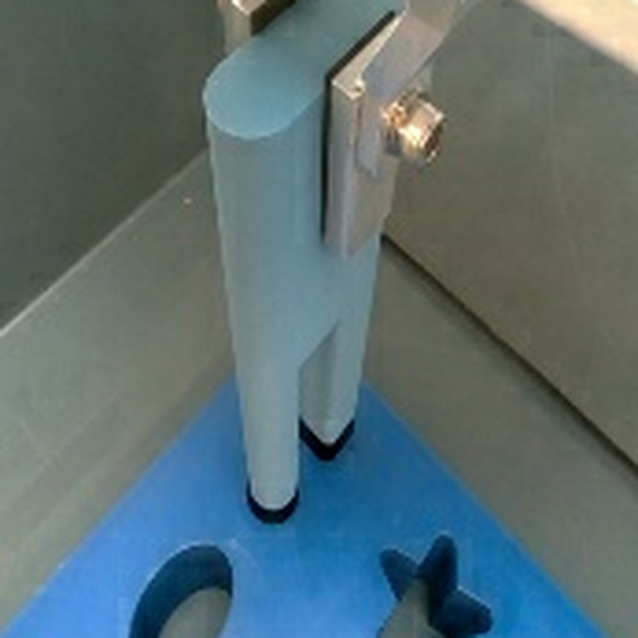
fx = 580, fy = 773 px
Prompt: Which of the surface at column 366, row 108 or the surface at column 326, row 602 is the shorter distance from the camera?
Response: the surface at column 366, row 108

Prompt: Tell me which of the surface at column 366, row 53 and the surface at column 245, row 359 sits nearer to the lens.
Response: the surface at column 366, row 53

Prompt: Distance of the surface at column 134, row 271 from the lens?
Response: about 14 inches

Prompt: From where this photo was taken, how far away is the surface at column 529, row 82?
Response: about 13 inches

